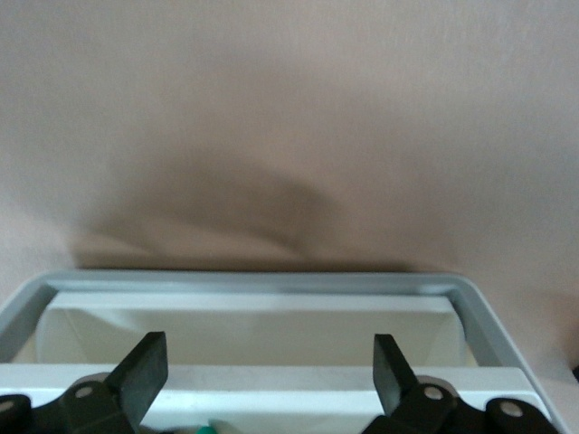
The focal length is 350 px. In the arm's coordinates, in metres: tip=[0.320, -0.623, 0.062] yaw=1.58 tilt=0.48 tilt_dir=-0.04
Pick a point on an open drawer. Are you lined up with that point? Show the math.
Open drawer: at (262, 281)
Going straight down, the gripper lands at: (270, 353)
Gap right in the picture ≈ -0.010 m
Gap up in the picture ≈ -0.010 m (as if seen from straight overhead; perspective puts the point's pixel above the landing spot)
Picture right, in the arm's axes = (cos(yaw), sin(yaw)) = (cos(1.58), sin(1.58)) = (-0.009, 1.000)
Picture up, in the arm's axes = (-sin(yaw), cos(yaw)) = (-1.000, -0.009)
Move = gap right × picture right + gap up × picture up = -0.010 × (-0.009, 1.000) + (-0.010) × (-1.000, -0.009) = (0.010, -0.010) m
Goal = tip + move = (0.320, -0.623) + (0.010, -0.010) = (0.330, -0.633) m
Distance to move = √(0.010² + (-0.010)²) = 0.014 m
Lined up (within 0.02 m)? 0.014 < 0.02, so yes
